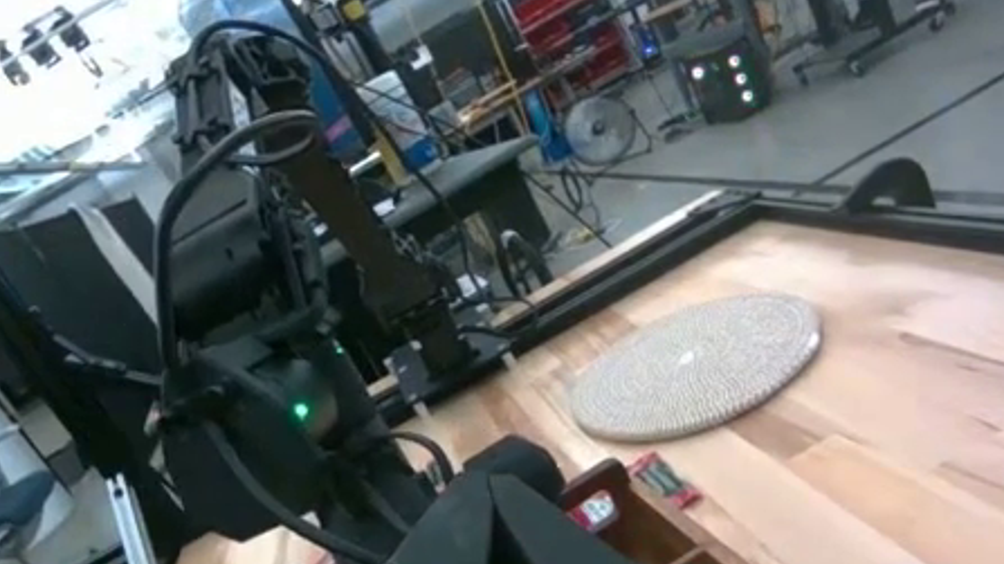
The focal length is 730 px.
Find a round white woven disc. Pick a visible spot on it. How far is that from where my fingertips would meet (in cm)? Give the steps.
Where the fingertips would meet: pixel (488, 498), depth ~ 10.9 cm
Round white woven disc: pixel (699, 367), depth ~ 55.7 cm
Forward = object depth - fingertip depth = 55.7 - 10.9 = 44.8 cm
Right of the fingertips ~ 20.5 cm
Down from the fingertips ~ -2.3 cm
Total distance = sqrt(forward**2 + right**2 + down**2) = sqrt(44.8**2 + 20.5**2 + (-2.3)**2) = 49.3 cm
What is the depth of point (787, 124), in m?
3.892
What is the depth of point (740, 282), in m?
0.668
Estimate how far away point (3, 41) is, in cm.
384.5
